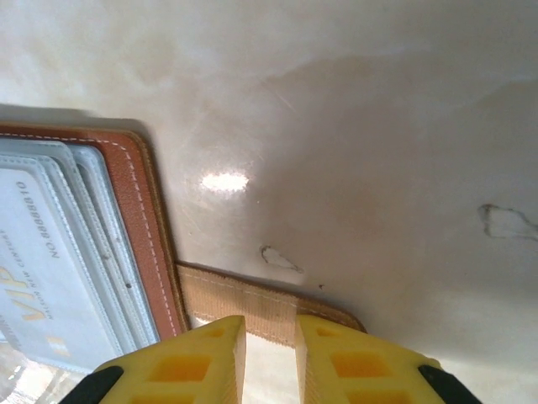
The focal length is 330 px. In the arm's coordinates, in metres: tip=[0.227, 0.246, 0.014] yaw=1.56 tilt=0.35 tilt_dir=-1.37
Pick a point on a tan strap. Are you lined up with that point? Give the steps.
Tan strap: pixel (228, 295)
Going straight down, the gripper lands at: (276, 317)
Error right in the image: about -0.015 m
Error up in the image: about 0.005 m
Image right, in the arm's axes = (cos(yaw), sin(yaw)) = (cos(1.56), sin(1.56)) = (0.011, 1.000)
Image up, in the arm's axes = (-sin(yaw), cos(yaw)) = (-1.000, 0.011)
Move = error right * image right + error up * image up = -0.015 * (0.011, 1.000) + 0.005 * (-1.000, 0.011) = (-0.005, -0.015) m
New position = tip + move = (0.227, 0.246) + (-0.005, -0.015) = (0.222, 0.231) m
Distance to move = sqrt((-0.005)^2 + (-0.015)^2) = 0.016 m
Lined up (within 0.02 m)? 0.016 < 0.02, so yes
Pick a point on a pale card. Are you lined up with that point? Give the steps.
Pale card: pixel (50, 279)
Going straight down, the gripper lands at: (276, 317)
Error right in the image: about -0.071 m
Error up in the image: about 0.006 m
Image right, in the arm's axes = (cos(yaw), sin(yaw)) = (cos(1.56), sin(1.56)) = (0.011, 1.000)
Image up, in the arm's axes = (-sin(yaw), cos(yaw)) = (-1.000, 0.011)
Move = error right * image right + error up * image up = -0.071 * (0.011, 1.000) + 0.006 * (-1.000, 0.011) = (-0.007, -0.071) m
New position = tip + move = (0.227, 0.246) + (-0.007, -0.071) = (0.220, 0.175) m
Distance to move = sqrt((-0.007)^2 + (-0.071)^2) = 0.071 m
Lined up (within 0.02 m)? 0.071 >= 0.02, so no
